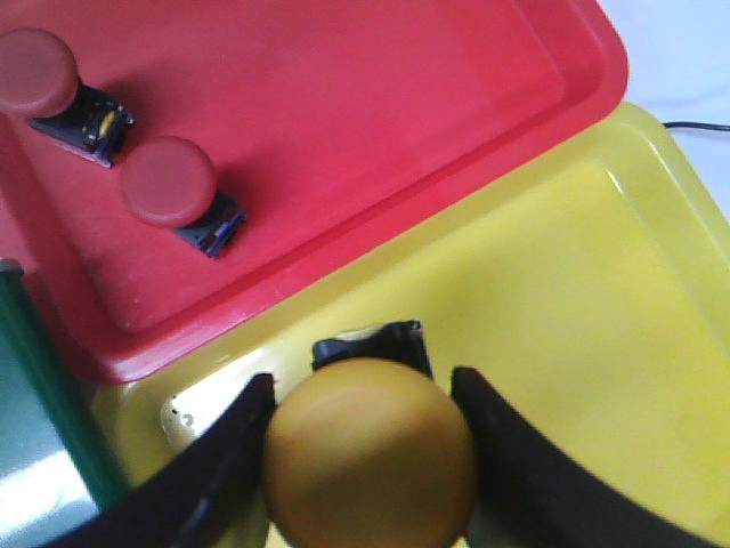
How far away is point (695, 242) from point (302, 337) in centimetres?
21.7

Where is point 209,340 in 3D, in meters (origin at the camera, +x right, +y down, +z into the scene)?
(-0.072, 0.038, 0.265)

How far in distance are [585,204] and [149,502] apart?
0.987 feet

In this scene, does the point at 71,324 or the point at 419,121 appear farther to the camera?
the point at 419,121

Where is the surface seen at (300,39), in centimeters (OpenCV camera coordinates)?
(-3.5, -12.7, 32.6)

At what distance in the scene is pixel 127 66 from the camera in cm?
31.7

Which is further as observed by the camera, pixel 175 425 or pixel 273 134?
pixel 273 134

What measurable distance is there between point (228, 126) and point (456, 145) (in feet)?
0.424

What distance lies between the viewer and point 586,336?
0.309m

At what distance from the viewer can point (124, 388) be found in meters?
0.261

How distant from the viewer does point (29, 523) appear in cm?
21.2

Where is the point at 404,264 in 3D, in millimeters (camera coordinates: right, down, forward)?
(24, 2, 309)

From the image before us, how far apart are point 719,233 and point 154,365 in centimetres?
29.3

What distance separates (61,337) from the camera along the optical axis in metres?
0.256

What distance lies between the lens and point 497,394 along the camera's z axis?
101 millimetres

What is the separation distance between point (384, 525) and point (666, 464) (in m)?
0.277

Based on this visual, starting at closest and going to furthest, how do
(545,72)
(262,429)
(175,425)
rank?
1. (262,429)
2. (175,425)
3. (545,72)

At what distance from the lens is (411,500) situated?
8.6 centimetres

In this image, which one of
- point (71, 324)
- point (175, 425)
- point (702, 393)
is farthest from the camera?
point (702, 393)

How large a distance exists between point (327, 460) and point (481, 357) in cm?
22.8

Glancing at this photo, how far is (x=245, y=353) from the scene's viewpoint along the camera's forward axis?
11.61 inches

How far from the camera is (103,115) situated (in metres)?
0.269

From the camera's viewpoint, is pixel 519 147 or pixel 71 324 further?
pixel 519 147
